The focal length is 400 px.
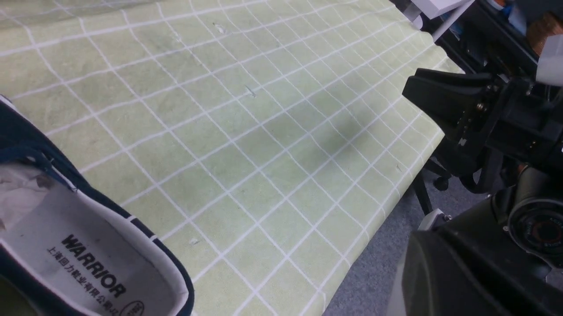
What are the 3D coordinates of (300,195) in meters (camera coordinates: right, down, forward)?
(0.017, 0.033, 0.400)

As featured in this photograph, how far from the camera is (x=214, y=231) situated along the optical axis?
33.1 centimetres

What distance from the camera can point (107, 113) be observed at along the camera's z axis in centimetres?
34.2

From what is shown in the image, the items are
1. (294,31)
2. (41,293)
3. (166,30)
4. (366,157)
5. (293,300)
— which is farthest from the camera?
(294,31)

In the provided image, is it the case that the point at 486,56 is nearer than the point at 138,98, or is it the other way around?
the point at 138,98

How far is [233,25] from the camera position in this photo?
516 millimetres

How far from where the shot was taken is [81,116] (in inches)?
12.94

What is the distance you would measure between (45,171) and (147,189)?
0.088 m

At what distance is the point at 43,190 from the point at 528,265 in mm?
411

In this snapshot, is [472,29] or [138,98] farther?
[472,29]

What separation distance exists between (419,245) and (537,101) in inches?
12.02

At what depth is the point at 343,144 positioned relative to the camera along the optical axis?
48.5 cm

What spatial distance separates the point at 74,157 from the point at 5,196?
7.6 cm

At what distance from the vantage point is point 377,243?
1.425 metres

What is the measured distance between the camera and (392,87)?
0.634m

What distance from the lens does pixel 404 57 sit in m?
0.726

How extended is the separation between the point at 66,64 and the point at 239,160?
0.564 ft

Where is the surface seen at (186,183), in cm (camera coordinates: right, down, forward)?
(-8.4, 1.8, 34.3)

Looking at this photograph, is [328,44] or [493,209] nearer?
[493,209]

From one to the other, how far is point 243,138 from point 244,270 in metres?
0.139

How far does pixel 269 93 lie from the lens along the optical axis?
472mm

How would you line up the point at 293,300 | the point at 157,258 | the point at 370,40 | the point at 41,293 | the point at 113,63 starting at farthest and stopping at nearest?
the point at 370,40 → the point at 113,63 → the point at 293,300 → the point at 157,258 → the point at 41,293

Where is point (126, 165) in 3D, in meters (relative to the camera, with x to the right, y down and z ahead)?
(-0.128, 0.002, 0.325)
